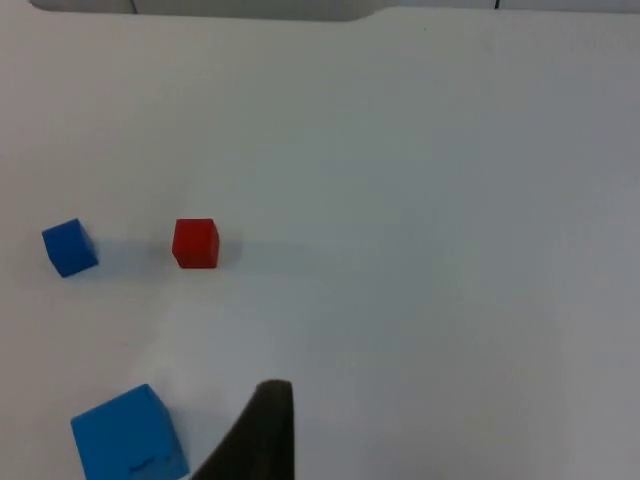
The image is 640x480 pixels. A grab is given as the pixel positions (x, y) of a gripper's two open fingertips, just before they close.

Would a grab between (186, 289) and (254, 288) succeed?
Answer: No

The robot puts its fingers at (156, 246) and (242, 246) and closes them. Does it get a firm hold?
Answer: Yes

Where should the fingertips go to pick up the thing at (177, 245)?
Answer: [[166, 250], [231, 249]]

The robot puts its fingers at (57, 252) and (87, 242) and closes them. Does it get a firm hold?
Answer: No

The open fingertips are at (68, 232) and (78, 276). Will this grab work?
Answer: Yes

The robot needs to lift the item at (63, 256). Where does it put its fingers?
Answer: [[42, 266], [106, 241]]

